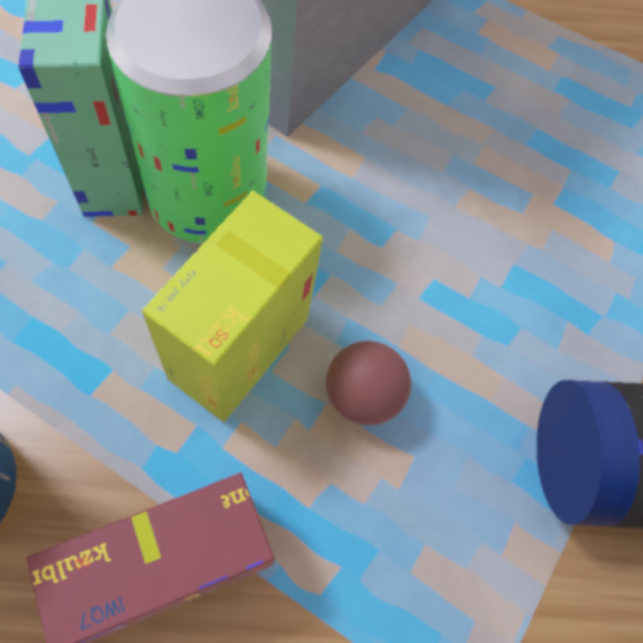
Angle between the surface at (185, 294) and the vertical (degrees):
90
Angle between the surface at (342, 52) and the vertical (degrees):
0
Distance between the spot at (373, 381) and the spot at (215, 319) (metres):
0.08
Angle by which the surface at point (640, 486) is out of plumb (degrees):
53
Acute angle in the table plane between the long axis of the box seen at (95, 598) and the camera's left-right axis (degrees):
24
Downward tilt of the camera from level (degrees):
66
